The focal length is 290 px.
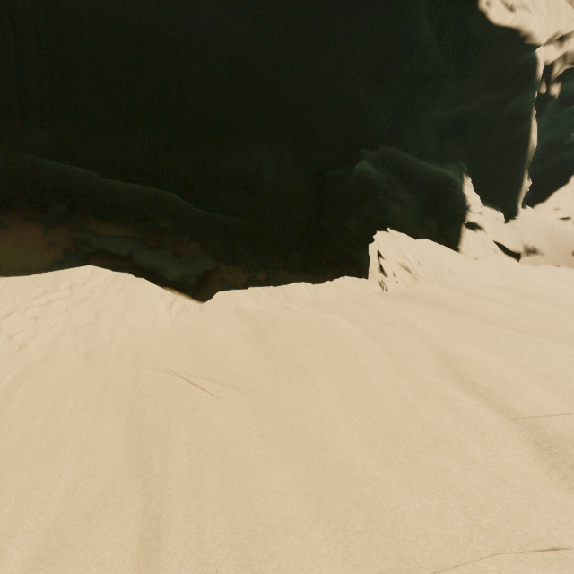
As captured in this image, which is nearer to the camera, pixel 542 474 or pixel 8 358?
pixel 542 474

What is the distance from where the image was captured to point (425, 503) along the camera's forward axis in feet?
7.11

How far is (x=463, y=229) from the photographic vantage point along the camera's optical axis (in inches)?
1101

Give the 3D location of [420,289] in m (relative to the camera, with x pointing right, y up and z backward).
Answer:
(2.66, -0.04, -5.73)

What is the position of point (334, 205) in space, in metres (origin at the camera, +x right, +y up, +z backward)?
(4.27, 7.22, -25.55)

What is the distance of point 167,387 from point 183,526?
68.1 inches

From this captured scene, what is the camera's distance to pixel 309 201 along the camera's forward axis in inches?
1030

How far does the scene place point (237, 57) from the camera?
61.6 feet

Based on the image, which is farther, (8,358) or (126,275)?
(126,275)

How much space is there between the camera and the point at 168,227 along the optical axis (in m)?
23.0

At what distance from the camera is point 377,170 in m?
23.2

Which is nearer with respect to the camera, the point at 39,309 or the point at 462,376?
the point at 462,376

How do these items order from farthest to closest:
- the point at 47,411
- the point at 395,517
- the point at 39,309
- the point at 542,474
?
the point at 39,309
the point at 47,411
the point at 542,474
the point at 395,517

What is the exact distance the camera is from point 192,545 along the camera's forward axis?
90.9 inches

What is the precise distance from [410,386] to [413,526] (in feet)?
4.72

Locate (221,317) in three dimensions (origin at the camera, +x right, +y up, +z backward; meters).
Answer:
(-1.37, -0.62, -5.95)

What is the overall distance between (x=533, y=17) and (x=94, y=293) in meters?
38.2

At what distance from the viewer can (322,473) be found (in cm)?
260

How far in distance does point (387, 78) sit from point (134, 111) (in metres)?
19.7

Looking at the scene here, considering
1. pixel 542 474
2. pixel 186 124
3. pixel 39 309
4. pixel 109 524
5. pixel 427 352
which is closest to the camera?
pixel 542 474

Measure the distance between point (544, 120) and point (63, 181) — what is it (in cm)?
5393

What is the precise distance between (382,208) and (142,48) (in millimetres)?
18803

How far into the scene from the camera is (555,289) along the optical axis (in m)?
5.05
